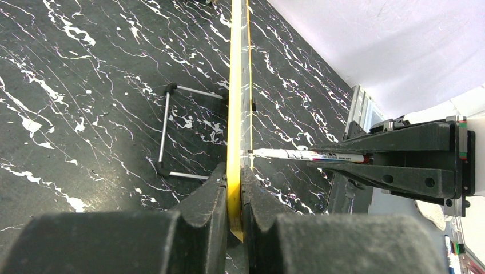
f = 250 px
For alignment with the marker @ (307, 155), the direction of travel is right.
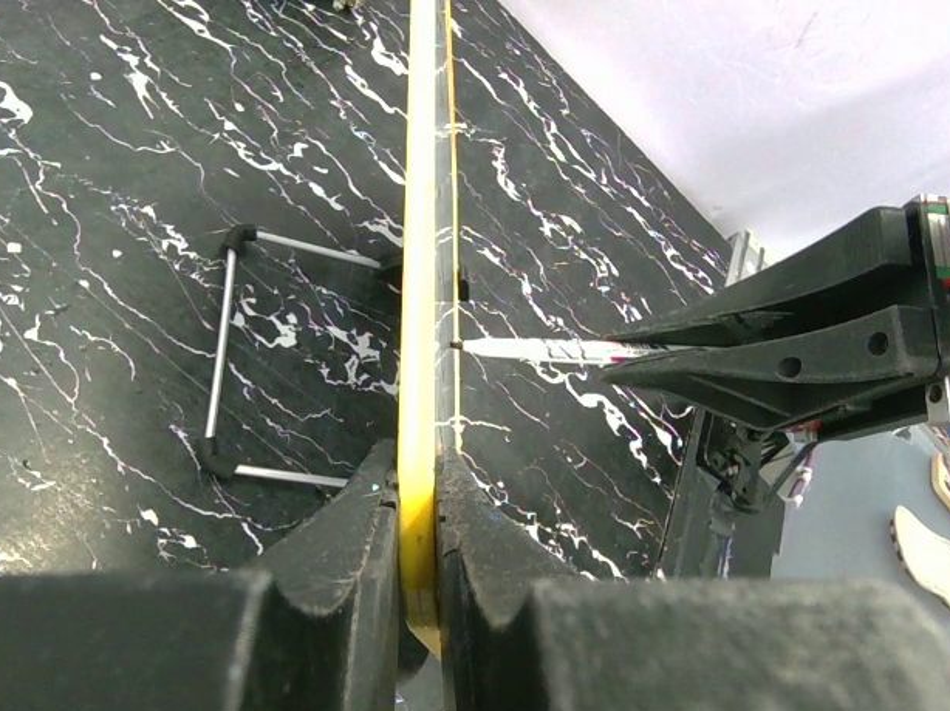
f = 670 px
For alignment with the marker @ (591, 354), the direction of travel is right.
